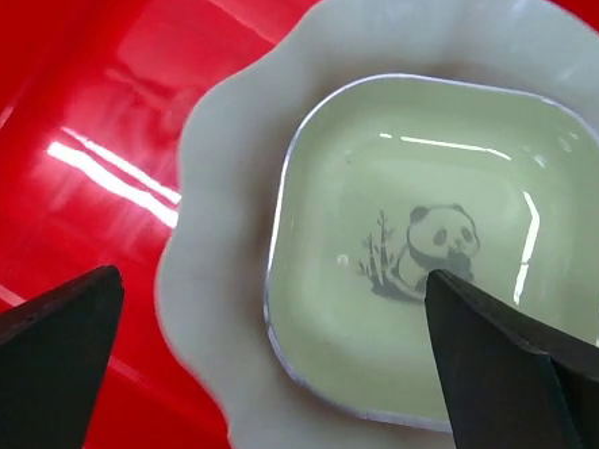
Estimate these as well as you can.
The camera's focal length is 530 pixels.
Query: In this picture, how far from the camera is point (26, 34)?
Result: 0.235 metres
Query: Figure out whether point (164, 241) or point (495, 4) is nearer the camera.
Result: Point (495, 4)
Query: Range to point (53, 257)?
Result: 0.259 metres
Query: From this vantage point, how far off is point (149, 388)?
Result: 0.259 metres
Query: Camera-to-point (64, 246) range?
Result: 0.260 metres
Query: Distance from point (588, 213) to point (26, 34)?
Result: 0.262 metres
